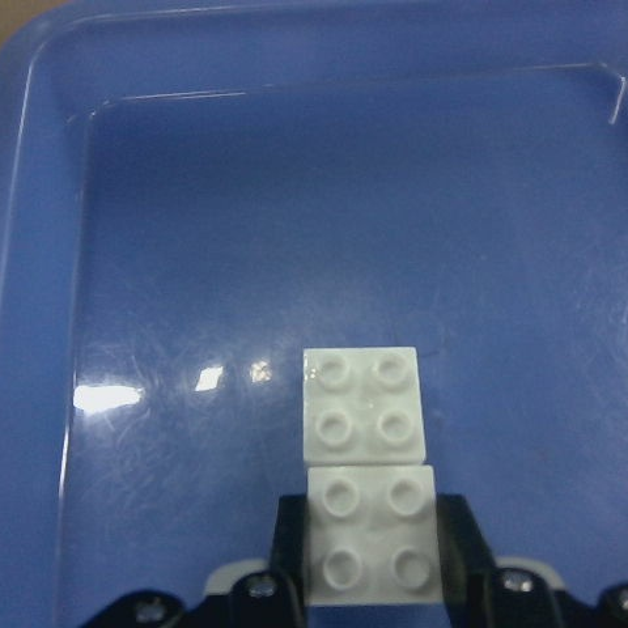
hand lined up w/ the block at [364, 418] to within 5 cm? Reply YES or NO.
YES
